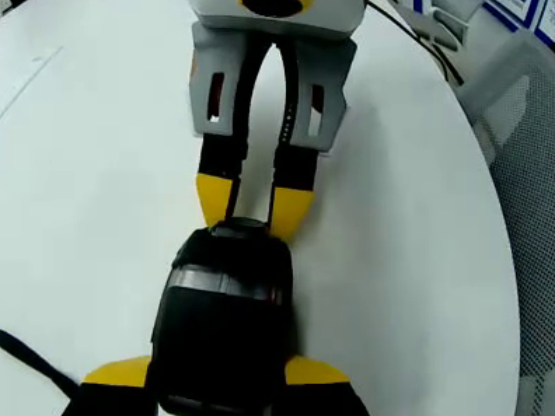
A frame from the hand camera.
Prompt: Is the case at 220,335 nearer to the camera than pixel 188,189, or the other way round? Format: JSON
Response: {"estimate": "case at 220,335"}

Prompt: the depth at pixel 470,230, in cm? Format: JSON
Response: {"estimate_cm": 23.0}

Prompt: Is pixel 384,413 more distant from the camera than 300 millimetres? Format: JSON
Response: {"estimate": false}

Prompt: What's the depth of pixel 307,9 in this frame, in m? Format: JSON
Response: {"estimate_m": 0.093}

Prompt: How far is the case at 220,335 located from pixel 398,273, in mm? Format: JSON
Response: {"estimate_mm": 160}

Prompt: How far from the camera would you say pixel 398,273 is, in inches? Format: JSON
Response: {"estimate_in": 7.9}

